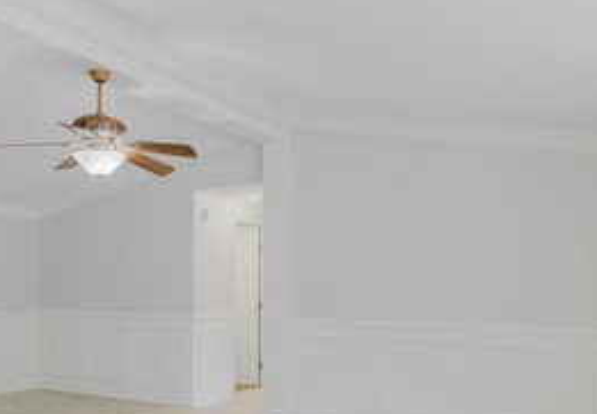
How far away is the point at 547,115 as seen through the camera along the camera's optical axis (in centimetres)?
472

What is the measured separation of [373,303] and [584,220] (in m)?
1.82

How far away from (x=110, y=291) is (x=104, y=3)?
4573 millimetres

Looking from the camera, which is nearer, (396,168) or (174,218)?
(396,168)

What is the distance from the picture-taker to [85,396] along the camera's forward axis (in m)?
7.29

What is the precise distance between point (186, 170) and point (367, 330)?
8.71 ft

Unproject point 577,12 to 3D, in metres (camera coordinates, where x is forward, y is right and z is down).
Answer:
(2.96, 1.18, -0.81)

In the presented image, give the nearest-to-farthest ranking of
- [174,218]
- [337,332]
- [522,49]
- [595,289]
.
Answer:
[522,49]
[595,289]
[337,332]
[174,218]

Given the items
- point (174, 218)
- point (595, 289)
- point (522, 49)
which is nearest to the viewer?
point (522, 49)

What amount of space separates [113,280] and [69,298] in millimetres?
709

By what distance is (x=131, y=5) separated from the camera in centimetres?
350

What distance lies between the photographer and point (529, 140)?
5257 millimetres

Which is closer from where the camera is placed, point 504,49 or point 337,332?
point 504,49

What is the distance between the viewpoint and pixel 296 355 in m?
6.07

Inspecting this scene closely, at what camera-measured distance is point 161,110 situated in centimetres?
579

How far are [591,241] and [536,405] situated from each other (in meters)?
1.33

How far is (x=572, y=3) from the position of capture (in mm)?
2877

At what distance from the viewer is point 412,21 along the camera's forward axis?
10.9 feet

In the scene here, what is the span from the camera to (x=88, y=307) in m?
7.57

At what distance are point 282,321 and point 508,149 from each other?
249cm

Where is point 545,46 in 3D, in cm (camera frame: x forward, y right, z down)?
(343, 122, -78)

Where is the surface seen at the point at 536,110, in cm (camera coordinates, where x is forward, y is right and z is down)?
(465, 161, -63)

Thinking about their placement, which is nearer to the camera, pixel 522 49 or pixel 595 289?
pixel 522 49
